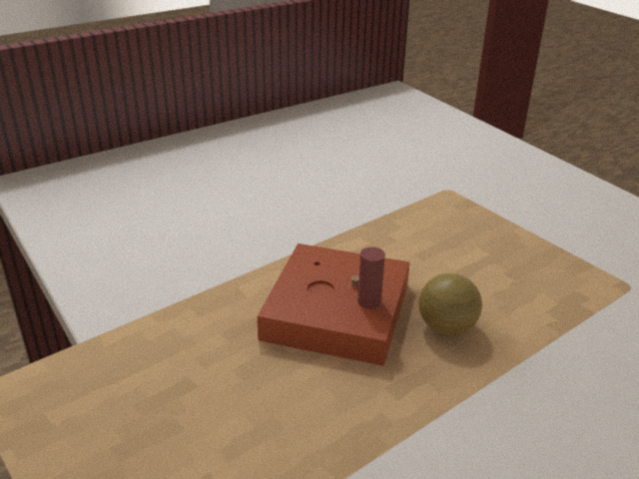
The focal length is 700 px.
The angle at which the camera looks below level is 33 deg.
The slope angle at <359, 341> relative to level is 89 deg.
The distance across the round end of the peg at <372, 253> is 25mm.
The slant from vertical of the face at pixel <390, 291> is 90 deg.
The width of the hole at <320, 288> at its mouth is 30mm.
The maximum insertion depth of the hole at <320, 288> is 4mm.
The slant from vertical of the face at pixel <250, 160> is 90 deg.
